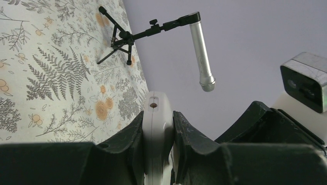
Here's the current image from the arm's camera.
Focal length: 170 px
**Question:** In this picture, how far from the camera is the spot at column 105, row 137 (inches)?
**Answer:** 14.5

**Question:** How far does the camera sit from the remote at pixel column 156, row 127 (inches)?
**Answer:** 3.9

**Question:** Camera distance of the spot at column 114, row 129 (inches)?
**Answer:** 16.1

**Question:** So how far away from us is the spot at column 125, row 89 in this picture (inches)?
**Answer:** 20.4

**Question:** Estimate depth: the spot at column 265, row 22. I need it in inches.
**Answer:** 24.6

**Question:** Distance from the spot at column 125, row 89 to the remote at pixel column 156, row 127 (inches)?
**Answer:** 17.1

